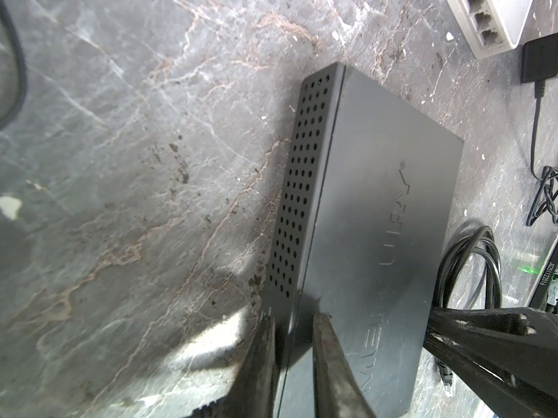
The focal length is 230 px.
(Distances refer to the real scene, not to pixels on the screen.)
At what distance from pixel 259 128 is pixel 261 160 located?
1.2 cm

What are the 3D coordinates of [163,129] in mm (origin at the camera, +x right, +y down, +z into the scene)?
(-40, -26, 83)

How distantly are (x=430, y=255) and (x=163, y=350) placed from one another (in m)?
0.14

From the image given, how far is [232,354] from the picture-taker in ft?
0.36

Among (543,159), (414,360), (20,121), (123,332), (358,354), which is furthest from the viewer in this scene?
(543,159)

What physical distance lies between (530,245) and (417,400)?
0.26 metres

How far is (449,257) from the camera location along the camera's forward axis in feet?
0.61

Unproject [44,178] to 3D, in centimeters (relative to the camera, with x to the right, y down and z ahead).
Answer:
(-6.7, -0.8, 7.3)

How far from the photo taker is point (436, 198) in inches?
4.82

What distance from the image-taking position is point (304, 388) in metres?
0.10

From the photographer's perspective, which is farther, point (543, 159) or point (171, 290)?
point (543, 159)

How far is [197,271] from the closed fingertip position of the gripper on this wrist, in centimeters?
4.5

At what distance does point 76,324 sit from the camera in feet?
0.27

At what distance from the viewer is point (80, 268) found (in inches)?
3.16

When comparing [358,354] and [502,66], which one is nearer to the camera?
[358,354]

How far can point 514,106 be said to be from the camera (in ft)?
0.70

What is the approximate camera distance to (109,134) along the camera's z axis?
0.08 m

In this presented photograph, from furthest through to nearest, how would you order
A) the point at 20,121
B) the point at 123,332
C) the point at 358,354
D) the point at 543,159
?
the point at 543,159, the point at 358,354, the point at 123,332, the point at 20,121

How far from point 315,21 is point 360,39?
28 mm

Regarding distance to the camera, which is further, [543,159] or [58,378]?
[543,159]

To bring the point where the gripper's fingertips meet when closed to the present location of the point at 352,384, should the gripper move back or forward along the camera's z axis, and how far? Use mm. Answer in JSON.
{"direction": "back", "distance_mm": 30}

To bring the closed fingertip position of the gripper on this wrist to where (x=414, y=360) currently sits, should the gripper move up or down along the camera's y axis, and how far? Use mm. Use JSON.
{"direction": "down", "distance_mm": 37}

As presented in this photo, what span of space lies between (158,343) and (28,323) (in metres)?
0.04

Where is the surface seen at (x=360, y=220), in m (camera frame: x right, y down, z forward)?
(0.035, 0.004, 0.097)

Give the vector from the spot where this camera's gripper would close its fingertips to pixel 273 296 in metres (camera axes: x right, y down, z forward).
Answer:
(-0.008, -0.012, 0.005)

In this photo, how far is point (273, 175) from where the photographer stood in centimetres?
10.5

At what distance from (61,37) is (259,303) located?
0.11 metres
